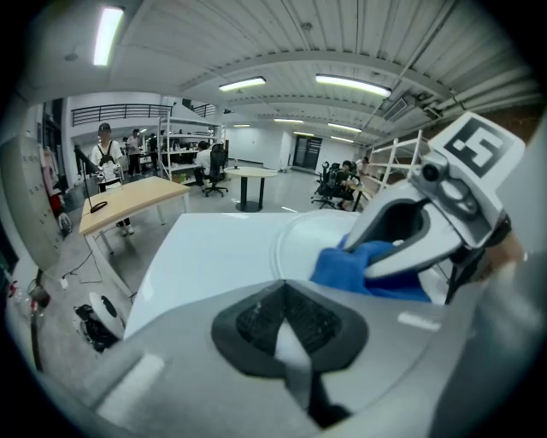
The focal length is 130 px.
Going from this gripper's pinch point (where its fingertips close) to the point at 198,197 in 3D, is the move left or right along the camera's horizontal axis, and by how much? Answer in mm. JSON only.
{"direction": "left", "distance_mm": 1781}

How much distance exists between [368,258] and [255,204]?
253.8cm

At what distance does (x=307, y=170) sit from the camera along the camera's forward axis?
17.519 feet

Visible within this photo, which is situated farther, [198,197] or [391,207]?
[198,197]

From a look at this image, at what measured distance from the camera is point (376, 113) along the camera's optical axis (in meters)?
2.096

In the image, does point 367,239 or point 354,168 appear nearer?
point 367,239

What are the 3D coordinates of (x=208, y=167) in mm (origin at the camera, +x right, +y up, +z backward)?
(-1476, 1036, -2381)

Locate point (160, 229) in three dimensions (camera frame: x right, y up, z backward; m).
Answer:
(-1.723, -0.190, -1.466)

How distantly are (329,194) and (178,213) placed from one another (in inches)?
121.16

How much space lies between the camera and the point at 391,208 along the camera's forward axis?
0.103 metres

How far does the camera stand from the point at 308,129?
4.763 metres

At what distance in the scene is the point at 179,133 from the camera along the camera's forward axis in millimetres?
2437

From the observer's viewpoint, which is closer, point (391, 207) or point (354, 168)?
point (391, 207)

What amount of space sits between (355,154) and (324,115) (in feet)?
7.291

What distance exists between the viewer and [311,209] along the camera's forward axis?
9.327 feet

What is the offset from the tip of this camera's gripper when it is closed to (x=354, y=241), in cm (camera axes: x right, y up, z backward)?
(6.6, 2.9, -0.4)

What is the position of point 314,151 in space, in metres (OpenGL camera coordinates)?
(1.520, 2.790, -5.051)

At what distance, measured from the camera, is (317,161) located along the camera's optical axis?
5.140 m

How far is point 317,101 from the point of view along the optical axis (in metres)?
2.588

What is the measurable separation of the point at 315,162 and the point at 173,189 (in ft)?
17.586

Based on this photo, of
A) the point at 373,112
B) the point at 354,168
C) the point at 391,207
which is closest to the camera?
the point at 391,207

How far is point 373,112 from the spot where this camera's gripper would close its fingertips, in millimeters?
3844

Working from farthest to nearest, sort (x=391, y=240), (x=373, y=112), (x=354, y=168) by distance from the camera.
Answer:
(x=354, y=168) → (x=373, y=112) → (x=391, y=240)

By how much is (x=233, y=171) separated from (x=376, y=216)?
2119mm

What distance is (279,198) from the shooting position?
306.6 centimetres

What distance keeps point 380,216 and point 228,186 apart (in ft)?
11.941
